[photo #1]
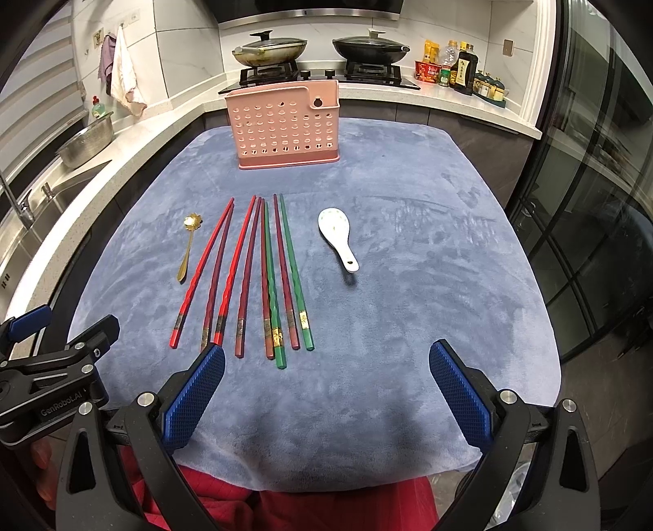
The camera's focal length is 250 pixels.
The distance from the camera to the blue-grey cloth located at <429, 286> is 26.5 centimeters.
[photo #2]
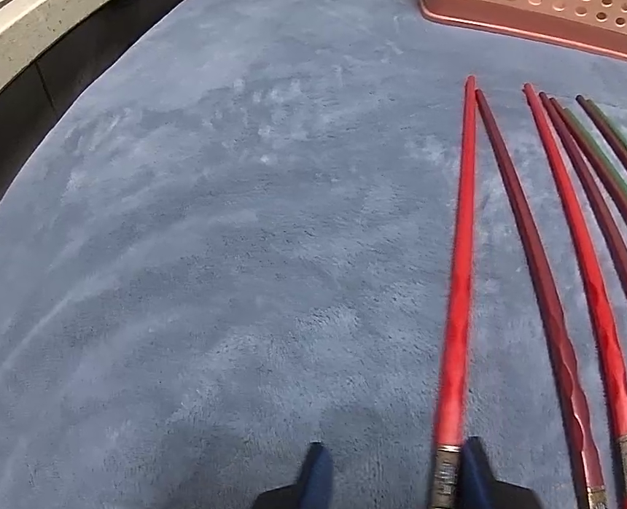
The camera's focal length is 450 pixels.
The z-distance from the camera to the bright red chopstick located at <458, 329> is 13.6 centimeters.
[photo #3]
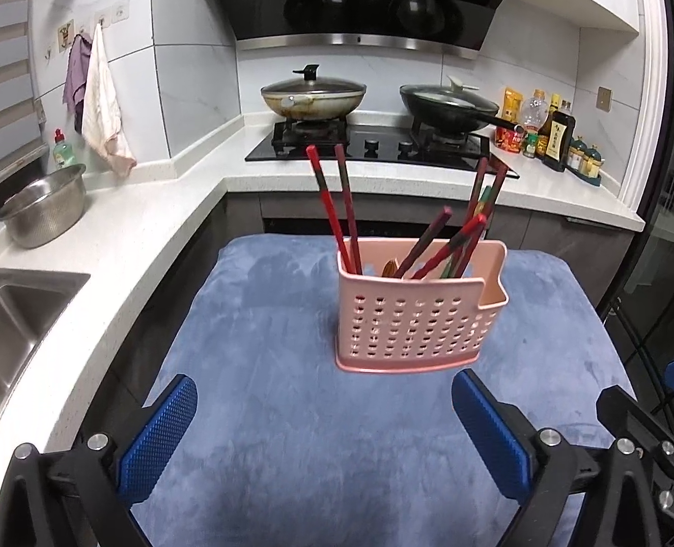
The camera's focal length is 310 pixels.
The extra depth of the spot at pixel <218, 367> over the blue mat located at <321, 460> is 8.3 centimeters.
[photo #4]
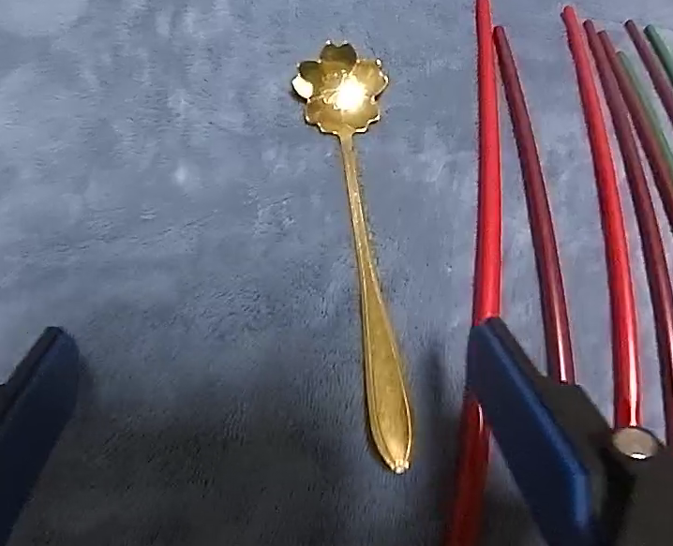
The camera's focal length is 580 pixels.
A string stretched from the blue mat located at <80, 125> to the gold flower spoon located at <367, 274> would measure 9.7 centimeters.
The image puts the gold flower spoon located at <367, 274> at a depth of 15.5 centimeters.
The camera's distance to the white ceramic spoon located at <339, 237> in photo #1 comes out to 29.6 centimeters.
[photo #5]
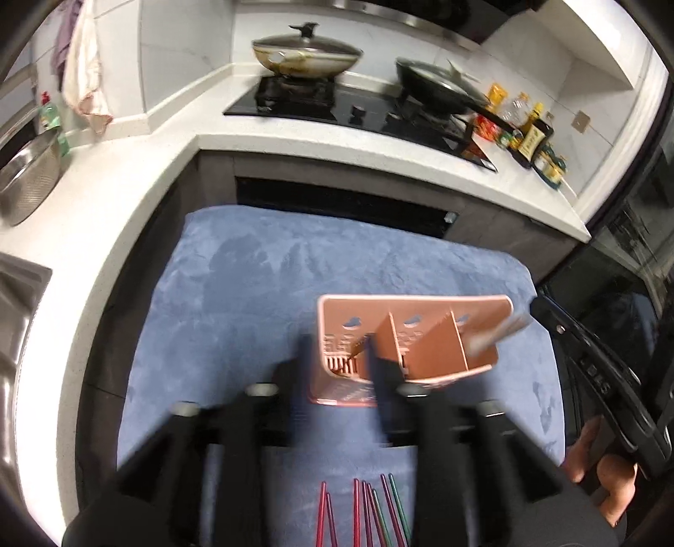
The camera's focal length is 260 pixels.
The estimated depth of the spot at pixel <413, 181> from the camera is 56.5 centimeters.
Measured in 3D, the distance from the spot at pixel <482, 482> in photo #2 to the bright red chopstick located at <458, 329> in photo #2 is 5.9 centimeters.
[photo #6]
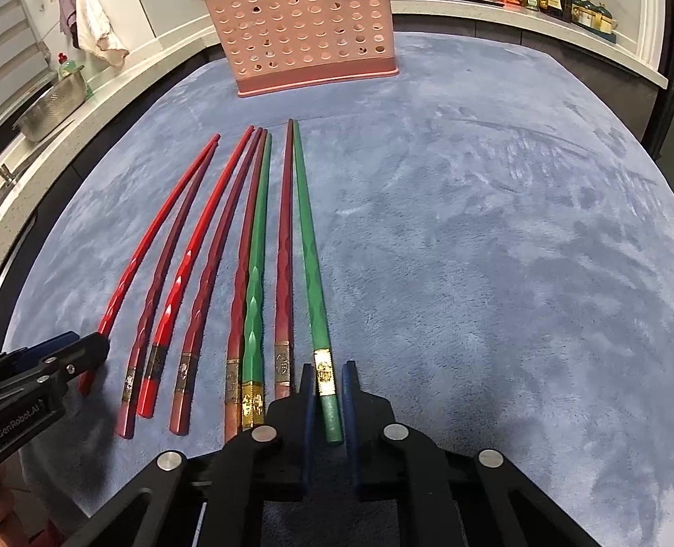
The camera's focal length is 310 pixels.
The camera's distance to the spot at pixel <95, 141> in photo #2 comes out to 22.6 centimeters.
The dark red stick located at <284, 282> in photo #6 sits 14.8 centimeters from the camera.
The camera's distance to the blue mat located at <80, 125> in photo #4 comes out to 15.9 centimeters.
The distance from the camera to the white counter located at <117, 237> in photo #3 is 48.2 centimeters.
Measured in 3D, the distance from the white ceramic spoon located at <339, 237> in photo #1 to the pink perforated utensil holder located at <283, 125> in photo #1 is 22.4 centimeters.
